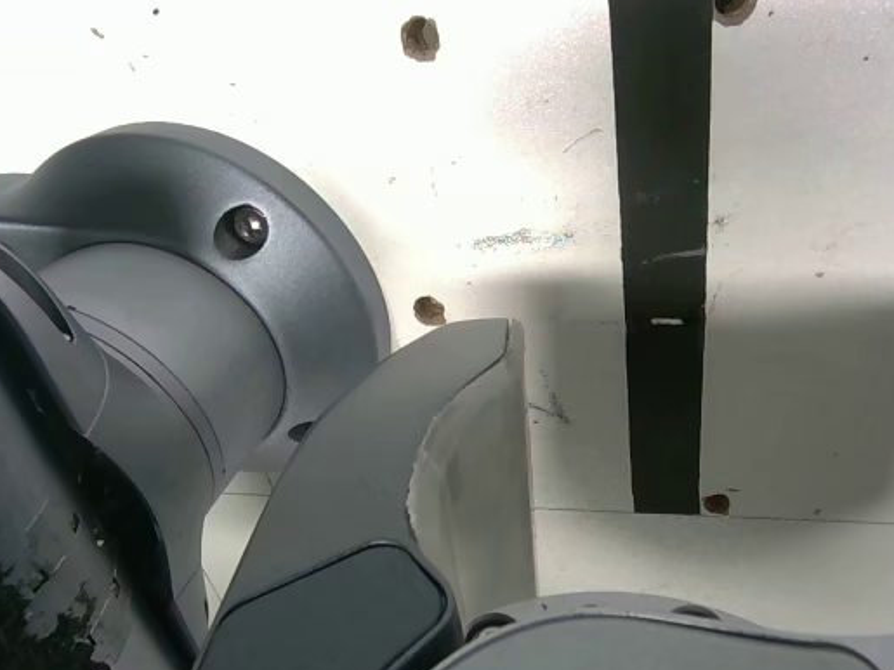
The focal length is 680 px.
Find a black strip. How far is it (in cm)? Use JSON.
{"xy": [662, 11], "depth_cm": 13.4}
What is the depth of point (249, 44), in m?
0.151
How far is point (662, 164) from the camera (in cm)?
15.1
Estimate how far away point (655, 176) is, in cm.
15.3
